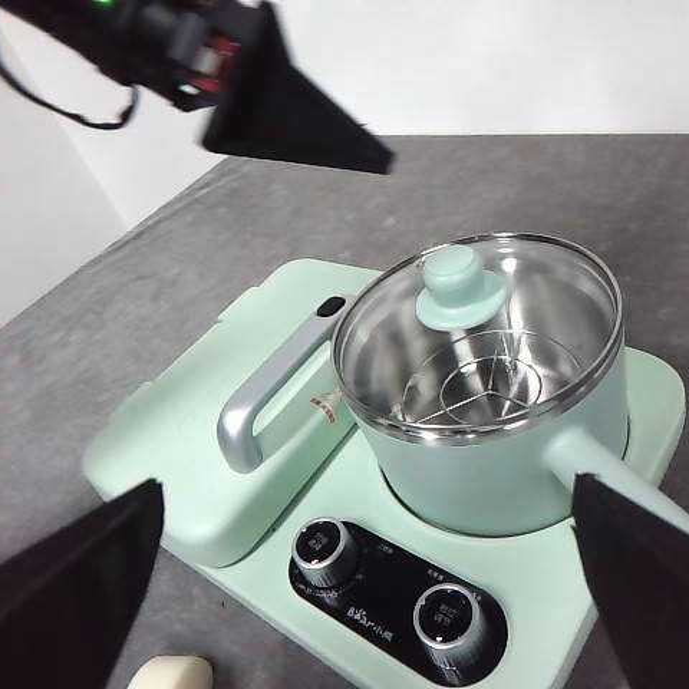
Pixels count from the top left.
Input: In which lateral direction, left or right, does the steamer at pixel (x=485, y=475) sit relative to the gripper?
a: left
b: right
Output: b
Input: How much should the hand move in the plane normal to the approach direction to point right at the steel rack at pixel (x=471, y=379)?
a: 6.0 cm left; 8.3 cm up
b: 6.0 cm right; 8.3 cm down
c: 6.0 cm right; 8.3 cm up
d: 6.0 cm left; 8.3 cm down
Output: b
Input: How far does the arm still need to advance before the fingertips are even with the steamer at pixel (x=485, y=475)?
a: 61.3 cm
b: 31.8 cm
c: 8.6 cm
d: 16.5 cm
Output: d
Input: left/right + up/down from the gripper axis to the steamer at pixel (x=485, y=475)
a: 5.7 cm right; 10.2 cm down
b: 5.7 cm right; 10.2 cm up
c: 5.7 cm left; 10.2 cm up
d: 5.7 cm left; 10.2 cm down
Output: a
